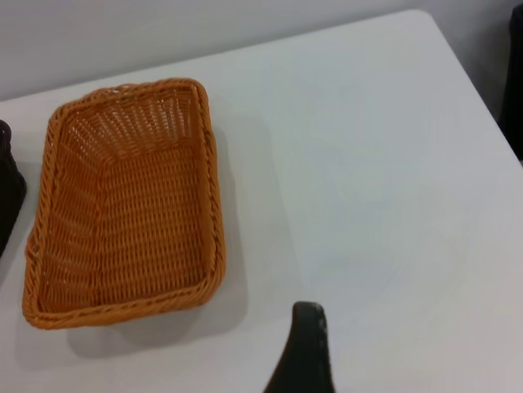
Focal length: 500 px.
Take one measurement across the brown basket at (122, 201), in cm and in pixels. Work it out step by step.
Real span ≈ 19.6 cm
Edge pixels: (36, 211), (219, 195)
Span in pixels = √((219 - 36)² + (211 - 195)²) = 184 px
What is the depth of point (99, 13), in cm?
70.9
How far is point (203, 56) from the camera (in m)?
0.785
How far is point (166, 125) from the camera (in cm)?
64.3
